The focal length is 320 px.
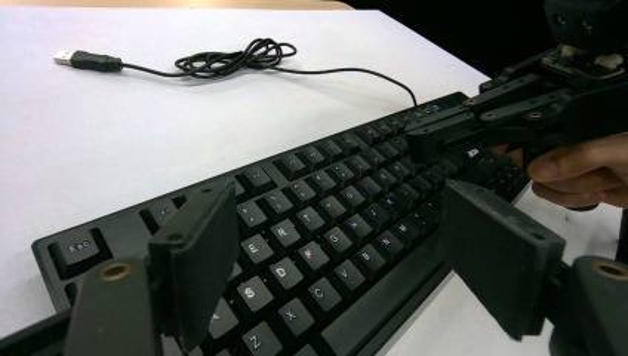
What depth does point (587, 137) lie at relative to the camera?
17.1cm

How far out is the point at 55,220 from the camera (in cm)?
16.1

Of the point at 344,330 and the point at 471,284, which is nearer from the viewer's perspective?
the point at 471,284

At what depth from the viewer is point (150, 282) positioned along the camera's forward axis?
61mm

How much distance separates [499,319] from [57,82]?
298 millimetres

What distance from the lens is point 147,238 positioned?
154 millimetres

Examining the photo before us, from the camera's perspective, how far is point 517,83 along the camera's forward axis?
0.195m

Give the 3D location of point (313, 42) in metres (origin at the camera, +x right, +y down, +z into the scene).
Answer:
(0.001, -0.179, 0.425)

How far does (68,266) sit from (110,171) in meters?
0.075

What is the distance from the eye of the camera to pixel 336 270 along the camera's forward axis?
174 millimetres

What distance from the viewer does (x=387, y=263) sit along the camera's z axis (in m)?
0.190

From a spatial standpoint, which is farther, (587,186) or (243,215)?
(587,186)

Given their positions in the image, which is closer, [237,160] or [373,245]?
[373,245]

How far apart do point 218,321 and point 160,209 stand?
64mm

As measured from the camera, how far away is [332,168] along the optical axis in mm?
230

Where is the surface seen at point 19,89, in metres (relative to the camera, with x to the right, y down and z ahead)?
(-0.199, -0.059, 0.217)
